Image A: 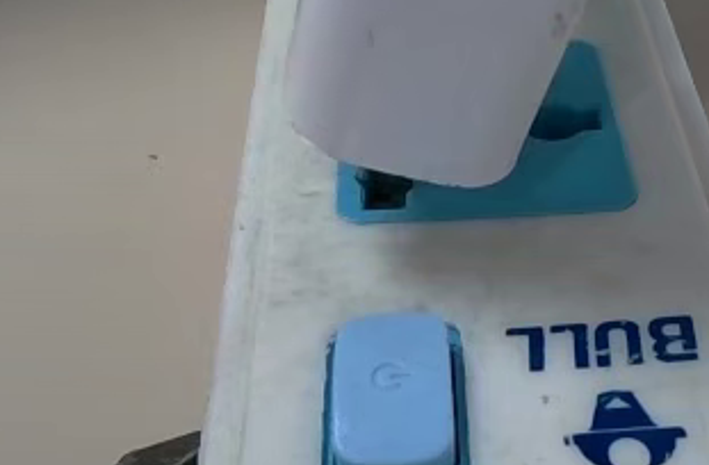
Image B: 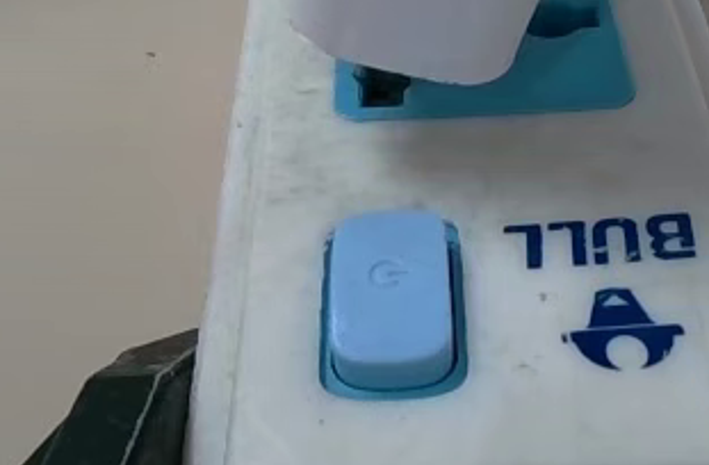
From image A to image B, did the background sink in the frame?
no

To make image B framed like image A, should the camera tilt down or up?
up

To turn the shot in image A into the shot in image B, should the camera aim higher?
no

